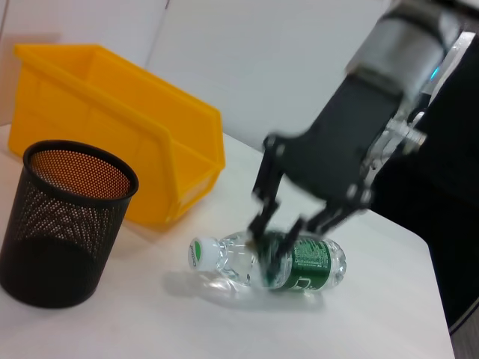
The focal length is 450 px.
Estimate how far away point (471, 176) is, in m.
0.936
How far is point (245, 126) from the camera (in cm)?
87.0
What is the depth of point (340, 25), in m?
0.784
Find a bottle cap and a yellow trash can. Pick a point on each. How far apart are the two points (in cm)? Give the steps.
Bottle cap: at (203, 250), depth: about 42.1 cm
Yellow trash can: at (82, 93), depth: about 43.9 cm
Offset across the image: about 18.9 cm
Depth offset = 43.9 - 42.1 = 1.8 cm
Straight-line distance = sqrt(offset across the image^2 + depth offset^2) = sqrt(18.9^2 + 1.8^2) = 19.0 cm
